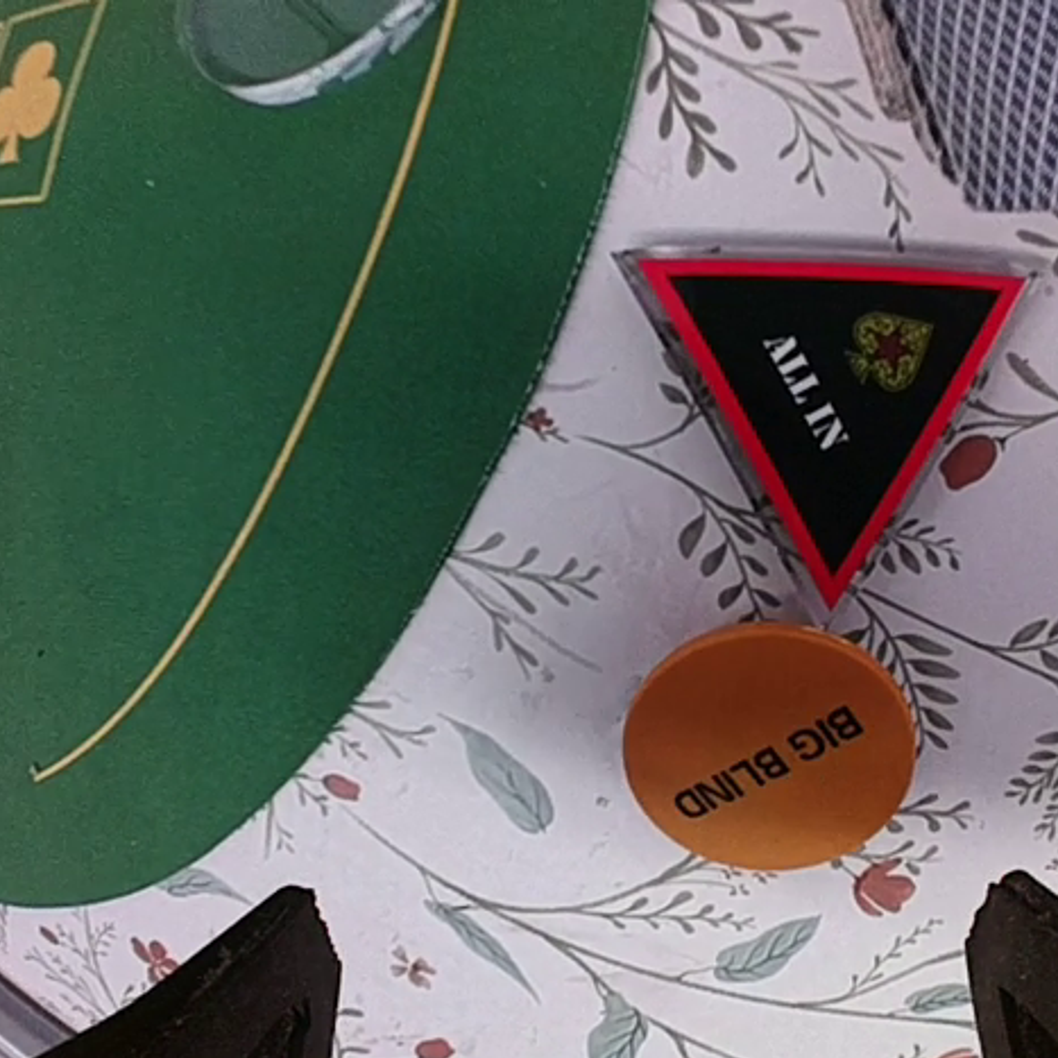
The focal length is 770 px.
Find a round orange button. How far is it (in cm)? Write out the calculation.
Pixel: (771, 735)
Endpoints: (624, 746), (914, 746)
Apparent size = 914 - 624 = 290 px
True size ~ 4.7 cm
Distance = focal length * true size / apparent size = 770 * 4.7 / 290 = 12.5 cm
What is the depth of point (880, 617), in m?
0.125
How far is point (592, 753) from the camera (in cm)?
13.3
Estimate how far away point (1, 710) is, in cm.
14.8
